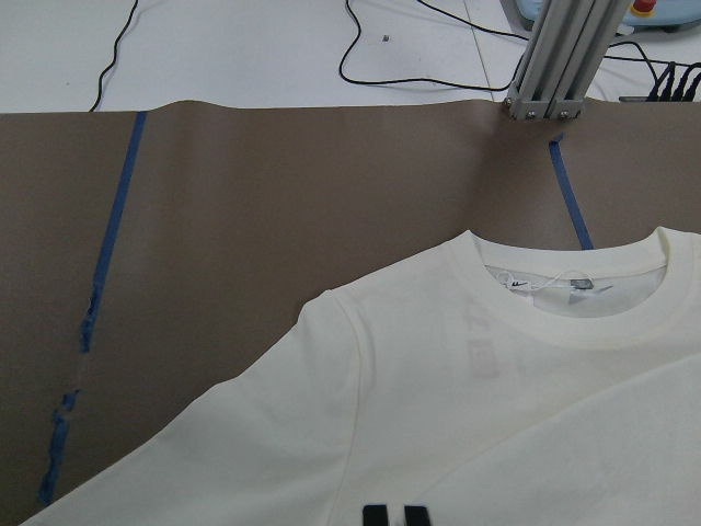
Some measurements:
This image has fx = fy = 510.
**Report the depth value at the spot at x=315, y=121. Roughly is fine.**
50 cm, roughly.

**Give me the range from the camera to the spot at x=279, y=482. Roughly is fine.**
Its depth is about 32 cm.

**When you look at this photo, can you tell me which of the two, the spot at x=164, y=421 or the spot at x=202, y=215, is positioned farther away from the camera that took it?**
the spot at x=202, y=215

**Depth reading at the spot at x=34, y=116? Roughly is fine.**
Looks like 50 cm.

